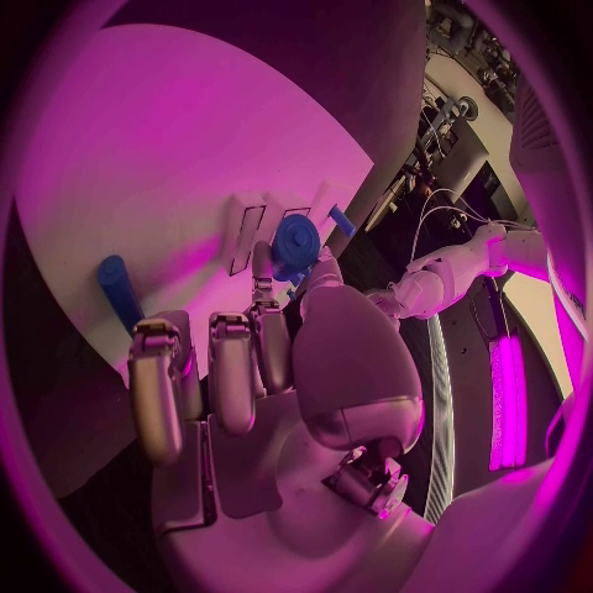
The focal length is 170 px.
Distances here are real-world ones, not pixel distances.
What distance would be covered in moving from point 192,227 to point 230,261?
0.129 feet

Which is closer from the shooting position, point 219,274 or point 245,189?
point 245,189

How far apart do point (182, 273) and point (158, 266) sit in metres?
0.020

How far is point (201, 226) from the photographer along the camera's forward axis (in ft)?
0.292

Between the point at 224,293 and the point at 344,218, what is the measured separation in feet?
0.562

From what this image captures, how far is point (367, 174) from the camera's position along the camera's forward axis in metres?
0.261

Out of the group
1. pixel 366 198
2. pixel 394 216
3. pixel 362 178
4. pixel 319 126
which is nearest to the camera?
pixel 319 126

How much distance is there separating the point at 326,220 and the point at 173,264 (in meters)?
0.209

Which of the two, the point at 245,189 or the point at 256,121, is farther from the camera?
the point at 245,189

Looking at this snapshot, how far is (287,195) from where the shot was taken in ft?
0.418

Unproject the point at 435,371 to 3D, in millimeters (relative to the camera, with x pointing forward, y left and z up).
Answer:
(1811, -2110, -886)

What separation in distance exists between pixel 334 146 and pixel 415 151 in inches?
30.82

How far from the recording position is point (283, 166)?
10.6cm

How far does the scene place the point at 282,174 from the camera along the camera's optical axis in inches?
4.39

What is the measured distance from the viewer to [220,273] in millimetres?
137

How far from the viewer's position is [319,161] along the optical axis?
0.429ft

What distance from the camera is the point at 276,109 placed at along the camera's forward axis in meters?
0.069

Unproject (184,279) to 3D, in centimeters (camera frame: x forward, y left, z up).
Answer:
(10.4, 7.6, 0.9)

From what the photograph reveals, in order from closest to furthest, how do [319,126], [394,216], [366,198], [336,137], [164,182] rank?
[164,182], [319,126], [336,137], [366,198], [394,216]

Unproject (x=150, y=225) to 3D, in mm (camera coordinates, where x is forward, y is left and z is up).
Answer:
(60, 68, 27)

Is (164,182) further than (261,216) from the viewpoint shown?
No

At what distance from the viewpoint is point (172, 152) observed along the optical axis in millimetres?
49

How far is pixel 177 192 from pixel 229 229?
0.045 m
